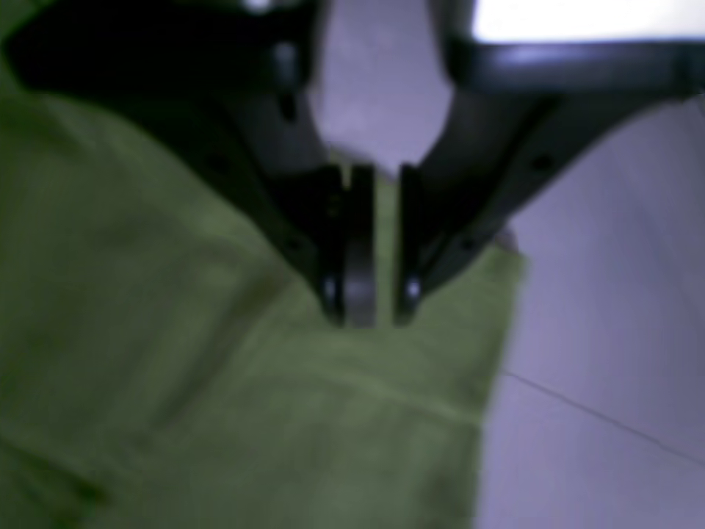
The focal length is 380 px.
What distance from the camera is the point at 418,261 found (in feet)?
0.286

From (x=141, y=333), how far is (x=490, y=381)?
17.4 centimetres

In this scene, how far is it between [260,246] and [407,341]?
0.087 meters

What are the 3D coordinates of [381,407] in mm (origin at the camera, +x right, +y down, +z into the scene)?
(13, 67, 174)

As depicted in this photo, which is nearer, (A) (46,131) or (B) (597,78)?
(B) (597,78)

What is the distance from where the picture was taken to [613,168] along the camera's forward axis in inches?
13.51

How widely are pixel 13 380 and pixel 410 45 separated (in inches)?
9.50

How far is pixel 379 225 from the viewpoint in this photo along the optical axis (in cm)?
19.2

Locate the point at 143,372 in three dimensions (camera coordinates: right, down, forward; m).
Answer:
(-0.068, 0.035, 0.133)

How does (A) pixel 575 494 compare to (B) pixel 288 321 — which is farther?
(A) pixel 575 494

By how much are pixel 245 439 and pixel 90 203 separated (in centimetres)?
9.7

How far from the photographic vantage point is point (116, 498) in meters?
0.124

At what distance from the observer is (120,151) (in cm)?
14.2

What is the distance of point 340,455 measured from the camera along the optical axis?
161 millimetres

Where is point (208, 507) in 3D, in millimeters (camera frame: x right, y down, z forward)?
(-48, 81, 136)

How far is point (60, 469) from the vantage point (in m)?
0.119

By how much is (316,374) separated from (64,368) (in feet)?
0.264

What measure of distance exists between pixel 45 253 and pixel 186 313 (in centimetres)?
4.3

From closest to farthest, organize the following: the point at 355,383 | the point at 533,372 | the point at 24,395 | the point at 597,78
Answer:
the point at 597,78
the point at 24,395
the point at 355,383
the point at 533,372

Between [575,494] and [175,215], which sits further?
[575,494]

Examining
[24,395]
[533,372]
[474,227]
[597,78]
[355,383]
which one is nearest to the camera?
[597,78]

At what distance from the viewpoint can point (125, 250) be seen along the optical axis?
0.137m

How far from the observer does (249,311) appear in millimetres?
152
